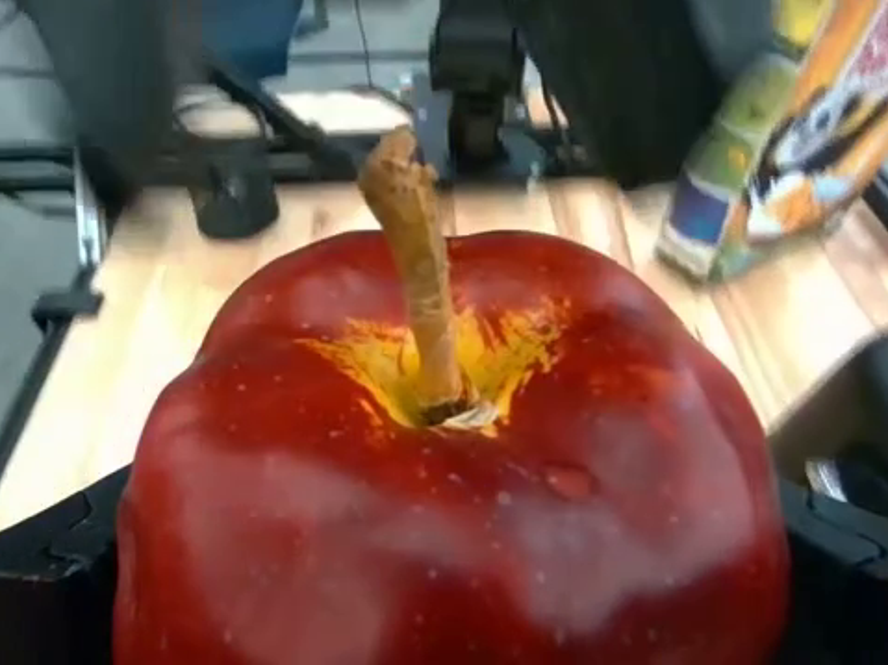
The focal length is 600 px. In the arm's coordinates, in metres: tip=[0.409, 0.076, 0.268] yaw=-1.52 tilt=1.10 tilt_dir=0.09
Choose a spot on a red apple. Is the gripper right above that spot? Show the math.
Red apple: at (445, 464)
Spot straight below the gripper: (432, 437)
Error right in the picture ≈ -0.001 m
Error up in the picture ≈ -0.030 m
Picture right, in the arm's axes = (cos(yaw), sin(yaw)) = (cos(-1.52), sin(-1.52)) = (0.051, -0.999)
Picture up, in the arm's axes = (-sin(yaw), cos(yaw)) = (0.999, 0.051)
Move = error right × picture right + error up × picture up = -0.001 × (0.051, -0.999) + (-0.030) × (0.999, 0.051) = (-0.030, -0.001) m
Target = tip + move = (0.409, 0.076) + (-0.030, -0.001) = (0.379, 0.075) m
Length of the move = √((-0.030)² + (-0.001)²) = 0.030 m
Lined up (within 0.02 m)? 0.030 ≥ 0.02, so no
